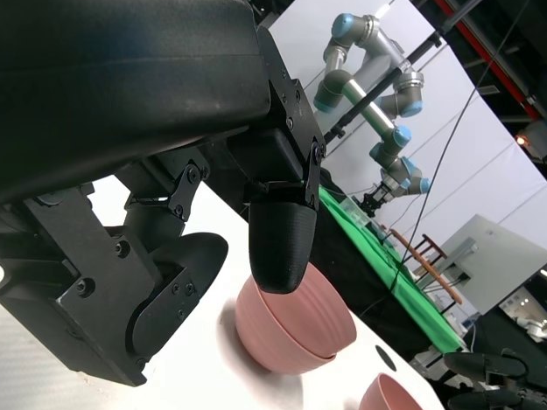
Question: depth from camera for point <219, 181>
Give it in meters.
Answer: 0.95 m

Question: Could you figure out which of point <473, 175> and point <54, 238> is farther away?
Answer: point <473, 175>

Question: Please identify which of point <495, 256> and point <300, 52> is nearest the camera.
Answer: point <495, 256>

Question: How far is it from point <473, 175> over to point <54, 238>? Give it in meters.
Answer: 2.33 m

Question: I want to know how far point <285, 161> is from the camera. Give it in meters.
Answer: 0.13 m

